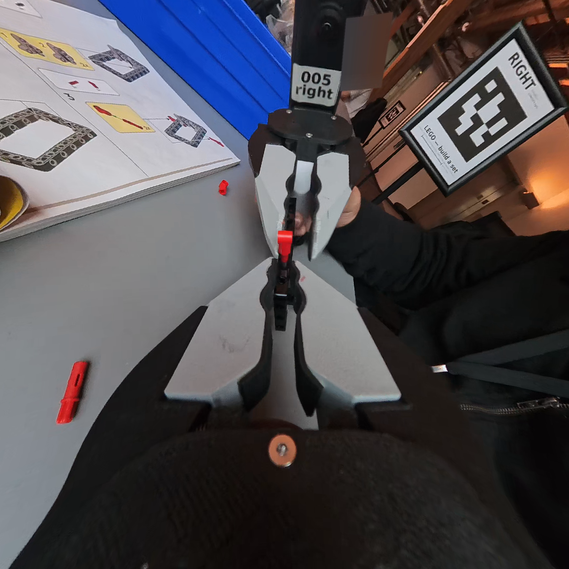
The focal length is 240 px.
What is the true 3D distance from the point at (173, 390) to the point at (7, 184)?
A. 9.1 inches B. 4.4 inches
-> B. 4.4 inches
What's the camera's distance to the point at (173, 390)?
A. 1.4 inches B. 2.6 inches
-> B. 2.6 inches
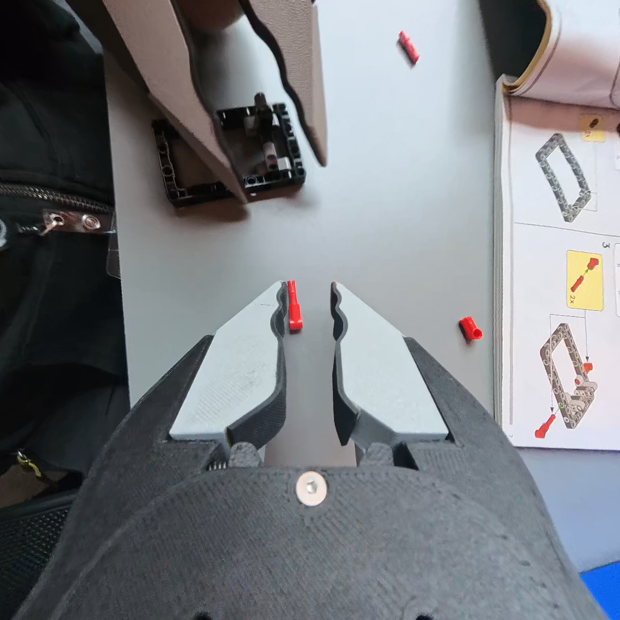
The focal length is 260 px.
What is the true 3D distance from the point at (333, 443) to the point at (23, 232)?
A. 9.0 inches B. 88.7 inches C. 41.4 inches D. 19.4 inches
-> A. 9.0 inches
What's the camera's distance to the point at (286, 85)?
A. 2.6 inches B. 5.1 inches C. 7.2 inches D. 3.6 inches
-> B. 5.1 inches
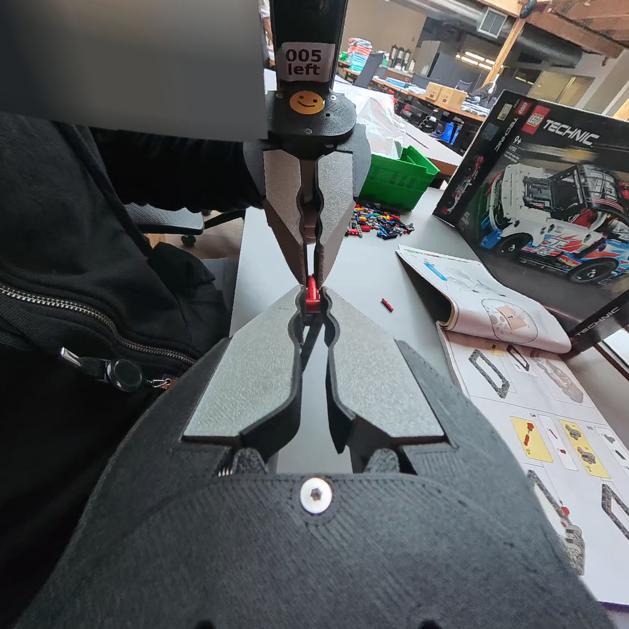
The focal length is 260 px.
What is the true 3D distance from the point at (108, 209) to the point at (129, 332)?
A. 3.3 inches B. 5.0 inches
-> B. 5.0 inches
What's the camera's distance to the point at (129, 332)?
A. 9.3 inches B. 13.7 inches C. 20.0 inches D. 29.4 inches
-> A. 9.3 inches
